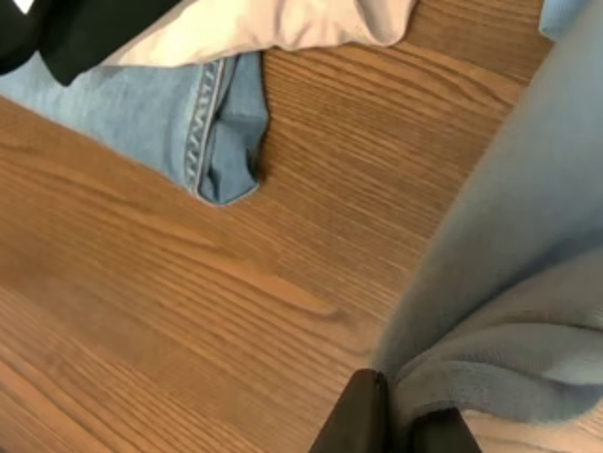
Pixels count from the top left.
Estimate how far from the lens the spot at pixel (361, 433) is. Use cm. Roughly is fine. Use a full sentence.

The z-distance from the camera to the spot at pixel (361, 433) is 7 centimeters.

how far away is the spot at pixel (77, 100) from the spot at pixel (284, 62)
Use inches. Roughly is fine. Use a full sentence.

The Euclidean distance from the spot at pixel (284, 62) to the spot at pixel (77, 100) measures 5 inches.

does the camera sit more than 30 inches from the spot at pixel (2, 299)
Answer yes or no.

No

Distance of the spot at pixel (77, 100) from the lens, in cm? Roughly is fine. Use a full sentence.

The camera sees the spot at pixel (77, 100) at a depth of 41 centimeters.

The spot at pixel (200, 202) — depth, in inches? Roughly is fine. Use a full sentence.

The camera is separated from the spot at pixel (200, 202) by 16 inches.

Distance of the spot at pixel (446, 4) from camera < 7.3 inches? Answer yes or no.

No

